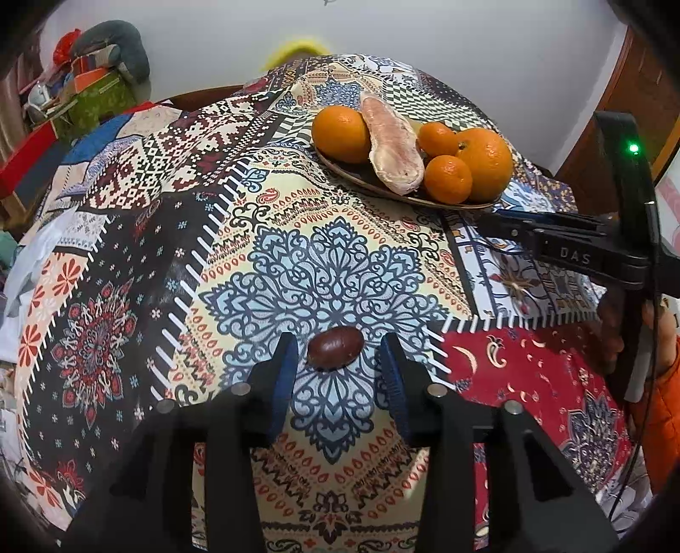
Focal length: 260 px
Compute the depth of the patchwork-patterned tablecloth near x=332, y=272 in camera coordinates. (in millimetres) No need to be exact. Number only. 155
Given 3000 mm, is the point at x=459, y=89 nearer the camera than that? Yep
How far back is the point at x=271, y=115 relative to the point at x=350, y=393, as seen by the camera? (in millimetres) No need to be exact. Number only. 155
Distance of the point at x=314, y=112 from the lens? (in millimetres) No need to be exact. Number only. 300
What's the distance to the point at x=417, y=195 from the camera position? (in millimetres) No need to be exact. Number only. 182
